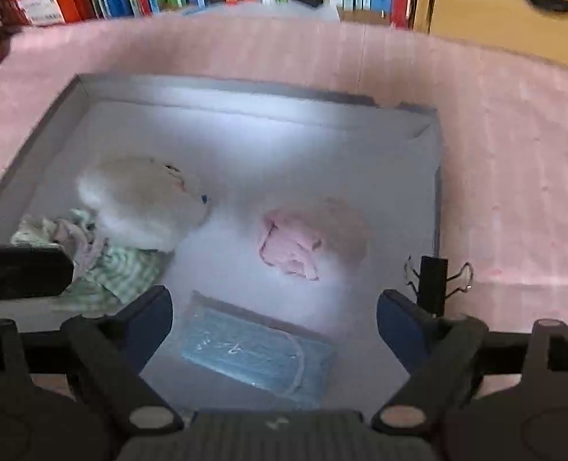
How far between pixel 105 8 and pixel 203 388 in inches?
17.29

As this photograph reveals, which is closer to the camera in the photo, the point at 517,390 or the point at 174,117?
the point at 517,390

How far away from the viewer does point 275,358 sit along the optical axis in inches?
8.55

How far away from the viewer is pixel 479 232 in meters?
0.26

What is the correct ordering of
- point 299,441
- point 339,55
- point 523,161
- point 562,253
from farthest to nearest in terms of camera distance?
point 339,55 > point 523,161 > point 562,253 > point 299,441

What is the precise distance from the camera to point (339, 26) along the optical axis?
387 millimetres

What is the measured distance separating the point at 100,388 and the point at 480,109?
34.1cm

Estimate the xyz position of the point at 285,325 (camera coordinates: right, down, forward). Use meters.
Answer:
(0.001, 0.053, 0.236)

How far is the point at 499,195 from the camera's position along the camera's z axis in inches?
10.88

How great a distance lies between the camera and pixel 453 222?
10.58 inches

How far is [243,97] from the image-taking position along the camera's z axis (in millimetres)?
308

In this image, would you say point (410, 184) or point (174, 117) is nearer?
point (410, 184)

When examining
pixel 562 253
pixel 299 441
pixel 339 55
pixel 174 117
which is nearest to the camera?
pixel 299 441

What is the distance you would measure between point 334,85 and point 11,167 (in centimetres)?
26.5

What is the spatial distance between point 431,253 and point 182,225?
0.453ft

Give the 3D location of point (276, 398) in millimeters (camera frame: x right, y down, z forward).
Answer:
(-3, 84, 204)

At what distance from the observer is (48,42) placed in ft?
1.35

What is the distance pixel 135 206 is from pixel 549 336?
0.21 metres

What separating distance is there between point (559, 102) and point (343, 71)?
20.2 cm

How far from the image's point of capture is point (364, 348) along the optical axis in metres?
0.22

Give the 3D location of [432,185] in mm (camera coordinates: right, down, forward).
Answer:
(92, -27, 255)

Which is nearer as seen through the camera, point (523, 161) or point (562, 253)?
point (562, 253)

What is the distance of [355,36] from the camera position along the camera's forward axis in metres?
0.38
